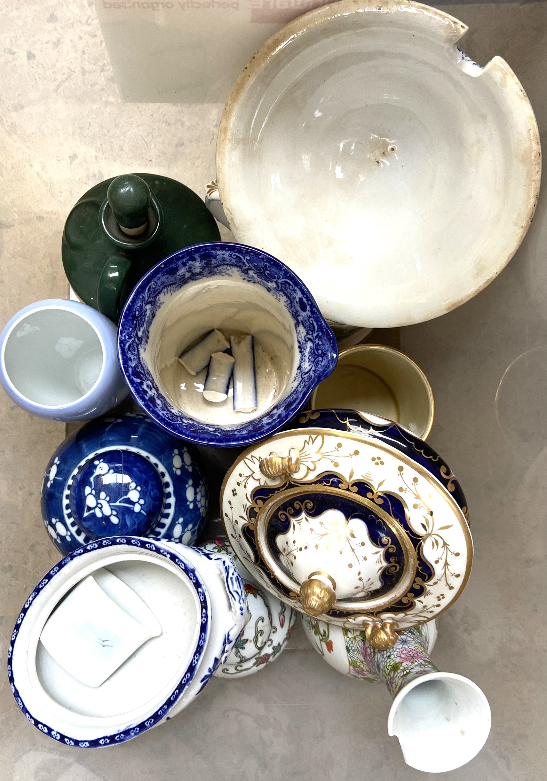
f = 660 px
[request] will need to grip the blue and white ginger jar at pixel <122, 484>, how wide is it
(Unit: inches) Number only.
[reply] 4.4
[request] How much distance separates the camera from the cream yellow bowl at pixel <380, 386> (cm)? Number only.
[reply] 55.5
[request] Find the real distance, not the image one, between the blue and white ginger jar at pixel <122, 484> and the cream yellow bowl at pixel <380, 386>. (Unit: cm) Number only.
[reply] 23.0
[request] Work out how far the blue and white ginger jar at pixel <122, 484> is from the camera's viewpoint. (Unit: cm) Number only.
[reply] 44.3
